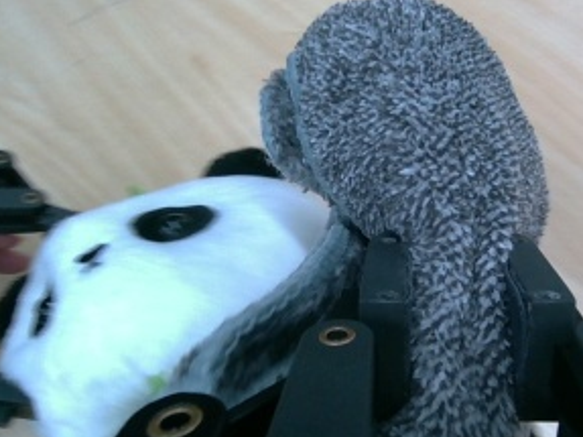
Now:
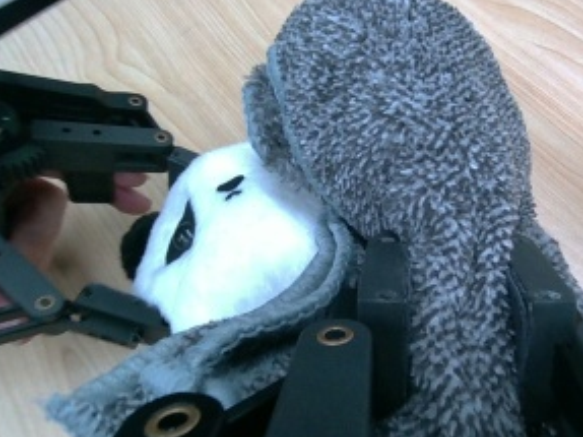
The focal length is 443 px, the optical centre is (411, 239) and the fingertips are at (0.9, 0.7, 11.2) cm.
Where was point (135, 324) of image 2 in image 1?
[0, 403]
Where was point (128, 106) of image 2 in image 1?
out of view
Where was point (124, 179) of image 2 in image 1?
out of view
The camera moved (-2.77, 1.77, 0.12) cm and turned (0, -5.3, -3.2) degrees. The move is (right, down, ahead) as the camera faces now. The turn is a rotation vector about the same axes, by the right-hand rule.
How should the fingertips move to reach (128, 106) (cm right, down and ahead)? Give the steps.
Same point in image 1: out of view, so can't triangulate
Depth by eye ≈ 19.1 cm
Right of the camera = (x − centre x) × depth / focal length = (128 − 411) × 19.1 / 443 = -12.2 cm
Down from the camera = (y − centre y) × depth / focal length = (106 − 239) × 19.1 / 443 = -5.7 cm
Offset = (right, down, depth) − fingertips = (-12.2, -5.7, 19.1) − (0.9, 0.7, 11.2) = (-13.1, -6.4, 7.9) cm
Between the fingers? no
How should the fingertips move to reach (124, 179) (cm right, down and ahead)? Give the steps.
Same point in image 1: out of view, so can't triangulate
Depth by eye ≈ 20.3 cm
Right of the camera ≈ -13.3 cm
Down from the camera ≈ -2.8 cm
Offset = (right, down, depth) − fingertips = (-13.3, -2.8, 20.3) − (0.9, 0.7, 11.2) = (-14.2, -3.5, 9.1) cm
Between the fingers? no
